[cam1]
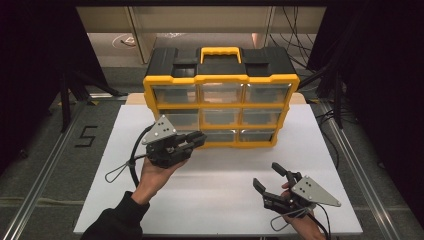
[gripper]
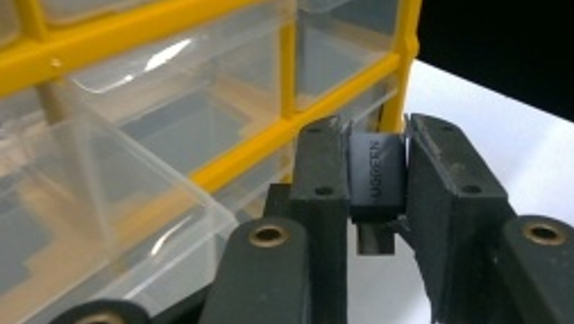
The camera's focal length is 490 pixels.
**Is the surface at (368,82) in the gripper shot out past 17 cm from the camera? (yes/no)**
yes

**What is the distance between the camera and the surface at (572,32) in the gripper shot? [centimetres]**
101.6 cm

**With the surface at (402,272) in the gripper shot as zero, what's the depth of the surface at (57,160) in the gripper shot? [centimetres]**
-18.6 cm

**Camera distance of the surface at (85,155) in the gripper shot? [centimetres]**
17.4 cm

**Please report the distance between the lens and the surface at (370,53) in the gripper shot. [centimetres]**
33.8 cm

